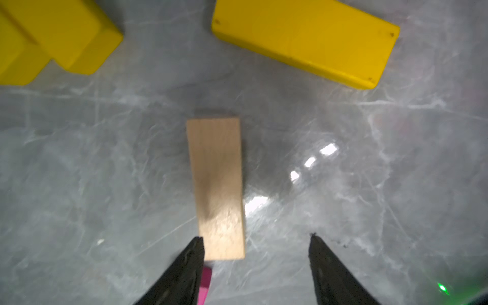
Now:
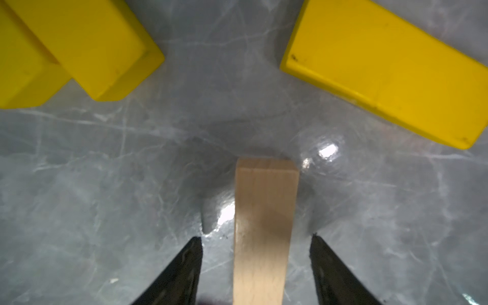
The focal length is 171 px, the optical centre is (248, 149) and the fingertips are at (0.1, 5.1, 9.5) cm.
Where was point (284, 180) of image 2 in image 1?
[226, 127]
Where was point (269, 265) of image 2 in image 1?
[226, 207]
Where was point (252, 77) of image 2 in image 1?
[196, 47]
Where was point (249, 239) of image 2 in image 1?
[206, 183]
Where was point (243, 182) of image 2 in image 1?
[193, 133]
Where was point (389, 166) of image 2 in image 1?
[324, 116]
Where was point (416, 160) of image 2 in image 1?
[347, 108]
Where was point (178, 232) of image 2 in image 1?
[151, 190]
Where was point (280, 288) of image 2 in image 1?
[240, 230]
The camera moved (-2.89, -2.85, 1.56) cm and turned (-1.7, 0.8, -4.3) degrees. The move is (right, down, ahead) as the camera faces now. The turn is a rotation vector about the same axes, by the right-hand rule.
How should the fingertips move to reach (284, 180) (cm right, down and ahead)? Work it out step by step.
In image 1: (226, 127)
Lens distortion: small
Without the rotation = (226, 127) rotated by (1.7, -0.8, 4.3) degrees = (225, 120)
Disparity in y = 120 - 180 = -60 px
Pixels from centre = 120 - 149 = -29 px
Depth = (focal length * move down - pixels from centre * move ahead) / disparity = (171 * (-2.85) - (-29) * 1.56) / (-60) = (-487.35 - (-45.24)) / (-60) = -442.11 / (-60) = 7.4 cm
Right of the camera = (x - centre x) * depth / focal length = (284 - 248) * 7.4 / 171 = 1.6 cm
Down from the camera = (y - centre y) * depth / focal length = (180 - 149) * 7.4 / 171 = 1.3 cm
Offset = (right, down, depth) - fingertips = (1.6, 1.3, 7.4) - (0.1, 5.1, 9.5) = (1.5, -3.8, -2.1) cm
If I closed now, would that point be between the fingertips? no
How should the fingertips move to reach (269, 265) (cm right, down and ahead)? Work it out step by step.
In image 1: (226, 207)
Lens distortion: small
Without the rotation = (226, 207) rotated by (1.7, -0.8, 4.3) degrees = (220, 200)
Disparity in y = 200 - 265 = -65 px
Pixels from centre = 200 - 149 = 51 px
Depth = (focal length * move down - pixels from centre * move ahead) / disparity = (171 * (-2.85) - 51 * 1.56) / (-65) = (-487.35 - 79.56) / (-65) = -566.91 / (-65) = 8.7 cm
Right of the camera ≈ 1.0 cm
Down from the camera ≈ 5.5 cm
Offset = (right, down, depth) - fingertips = (1.0, 5.5, 8.7) - (0.1, 5.1, 9.5) = (0.9, 0.4, -0.8) cm
If I closed now, would that point be between the fingertips? yes
